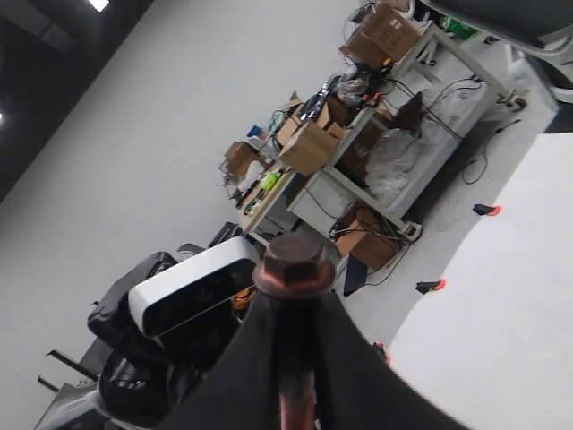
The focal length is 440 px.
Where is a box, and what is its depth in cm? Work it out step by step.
Position in the image: (311, 147)
Edges: (292, 137), (326, 162)
Size in the image = √((326 - 292)² + (162 - 137)²) = 42 px
Real size ≈ 23.7 cm
Depth = focal length · real size / size in the image = 440 · 23.7 / 42 = 248.3 cm
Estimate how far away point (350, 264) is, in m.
3.05
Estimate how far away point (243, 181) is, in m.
4.12
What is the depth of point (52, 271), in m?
3.95
